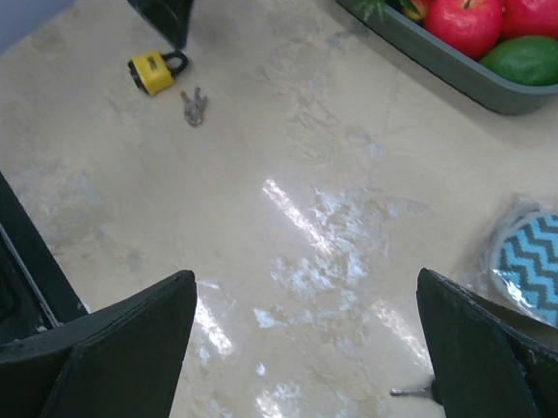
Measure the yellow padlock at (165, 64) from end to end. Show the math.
Actual size ≈ 6.9 cm
Opposite edges: (135, 80), (184, 56)
Apparent size = √((184 − 135)² + (80 − 56)²) = 55 px
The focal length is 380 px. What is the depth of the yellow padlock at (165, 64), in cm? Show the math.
Distance = focal length × actual size ÷ apparent size = 380 × 6.9 ÷ 55 = 47.7 cm
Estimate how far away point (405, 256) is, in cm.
37.5
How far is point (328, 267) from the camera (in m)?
0.382
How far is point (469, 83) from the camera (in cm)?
38.9
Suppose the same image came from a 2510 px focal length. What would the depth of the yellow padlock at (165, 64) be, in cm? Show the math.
Distance = focal length × actual size ÷ apparent size = 2510 × 6.9 ÷ 55 = 314.9 cm
